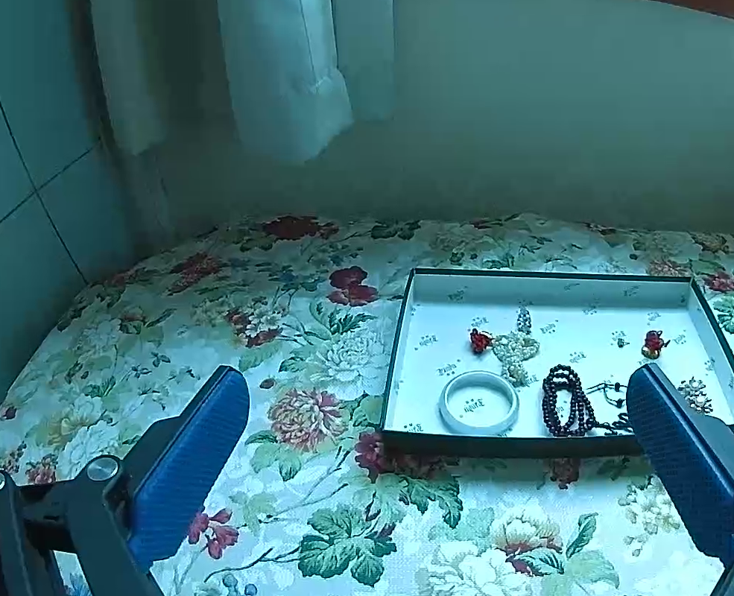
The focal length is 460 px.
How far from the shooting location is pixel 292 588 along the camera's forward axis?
28.1cm

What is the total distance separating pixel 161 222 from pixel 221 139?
0.780 ft

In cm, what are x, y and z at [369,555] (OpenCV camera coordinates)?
(-0.5, 18.9, 29.9)

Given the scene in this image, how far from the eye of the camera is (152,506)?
7.6 centimetres

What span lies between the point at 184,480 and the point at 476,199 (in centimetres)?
66.7

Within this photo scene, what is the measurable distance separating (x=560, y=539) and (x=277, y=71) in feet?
1.624

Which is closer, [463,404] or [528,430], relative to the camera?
[528,430]

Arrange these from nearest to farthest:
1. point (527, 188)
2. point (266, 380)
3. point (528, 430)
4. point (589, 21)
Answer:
point (528, 430), point (266, 380), point (589, 21), point (527, 188)

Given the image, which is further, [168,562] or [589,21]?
[589,21]

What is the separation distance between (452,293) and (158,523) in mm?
450

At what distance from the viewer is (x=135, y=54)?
0.500 m

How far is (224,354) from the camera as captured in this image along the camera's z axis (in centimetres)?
47.1

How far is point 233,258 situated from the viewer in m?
0.636

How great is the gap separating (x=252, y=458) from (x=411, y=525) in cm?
14.5

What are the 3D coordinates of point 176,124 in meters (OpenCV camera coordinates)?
(-0.291, -0.243, 0.604)

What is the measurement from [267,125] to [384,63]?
0.179 m

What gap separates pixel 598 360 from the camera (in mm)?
409

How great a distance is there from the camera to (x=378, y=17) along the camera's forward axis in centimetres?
48.1

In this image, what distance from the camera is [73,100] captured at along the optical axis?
22.70 inches

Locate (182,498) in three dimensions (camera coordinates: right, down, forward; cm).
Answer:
(-4.0, 4.3, 8.5)

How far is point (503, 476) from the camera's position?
0.336 metres

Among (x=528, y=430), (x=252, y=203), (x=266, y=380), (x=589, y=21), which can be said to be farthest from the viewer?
(x=252, y=203)

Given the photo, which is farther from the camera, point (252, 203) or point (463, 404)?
point (252, 203)
